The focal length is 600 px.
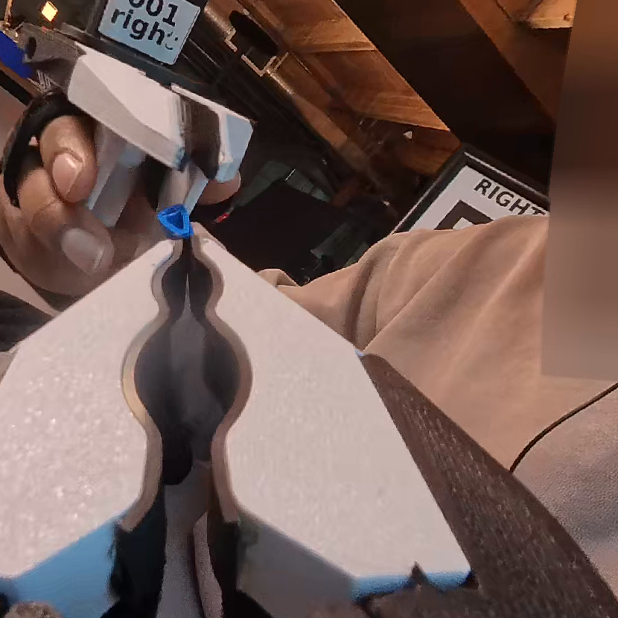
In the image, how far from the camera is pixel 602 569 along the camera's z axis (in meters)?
0.239

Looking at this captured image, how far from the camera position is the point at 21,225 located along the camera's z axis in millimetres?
219

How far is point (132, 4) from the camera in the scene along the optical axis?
10.07 inches

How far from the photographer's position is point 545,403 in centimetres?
29.3

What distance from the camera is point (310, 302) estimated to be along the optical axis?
0.449 meters

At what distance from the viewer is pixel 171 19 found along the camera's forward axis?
0.266 m

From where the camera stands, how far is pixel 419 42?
176.46 inches

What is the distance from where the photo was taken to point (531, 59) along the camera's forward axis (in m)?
4.589

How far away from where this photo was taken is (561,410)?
0.285 m
